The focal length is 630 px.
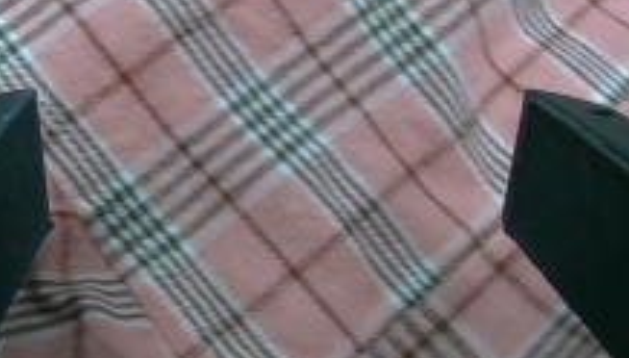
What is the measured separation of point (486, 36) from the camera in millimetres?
166

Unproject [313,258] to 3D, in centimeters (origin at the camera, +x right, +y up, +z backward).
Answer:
(-0.1, -1.6, -12.8)

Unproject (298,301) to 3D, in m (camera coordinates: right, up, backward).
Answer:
(-0.003, -0.023, -0.122)

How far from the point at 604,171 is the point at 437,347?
6.5 cm

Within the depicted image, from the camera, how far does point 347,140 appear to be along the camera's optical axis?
0.146m

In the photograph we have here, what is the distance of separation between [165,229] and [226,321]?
0.021 m

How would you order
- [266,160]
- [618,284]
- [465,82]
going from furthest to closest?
1. [465,82]
2. [266,160]
3. [618,284]

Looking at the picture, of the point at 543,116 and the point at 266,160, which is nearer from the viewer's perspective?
the point at 543,116

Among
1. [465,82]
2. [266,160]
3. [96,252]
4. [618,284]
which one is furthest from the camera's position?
[465,82]

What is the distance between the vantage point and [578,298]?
0.094 metres

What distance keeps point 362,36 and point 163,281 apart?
0.247ft

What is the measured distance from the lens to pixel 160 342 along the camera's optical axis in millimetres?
109

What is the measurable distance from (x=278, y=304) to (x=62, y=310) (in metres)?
0.039

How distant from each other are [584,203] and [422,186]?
53 millimetres

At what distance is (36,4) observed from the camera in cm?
13.0

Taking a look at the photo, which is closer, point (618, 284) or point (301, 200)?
point (618, 284)

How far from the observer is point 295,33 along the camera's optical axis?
14.6cm

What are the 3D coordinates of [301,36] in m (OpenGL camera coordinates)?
(-0.003, 0.034, -0.147)

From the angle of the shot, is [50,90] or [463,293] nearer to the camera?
[50,90]

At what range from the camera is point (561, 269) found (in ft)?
0.319

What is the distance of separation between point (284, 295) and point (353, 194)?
0.029 metres

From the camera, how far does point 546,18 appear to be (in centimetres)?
17.8

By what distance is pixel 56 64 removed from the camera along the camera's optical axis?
0.391ft
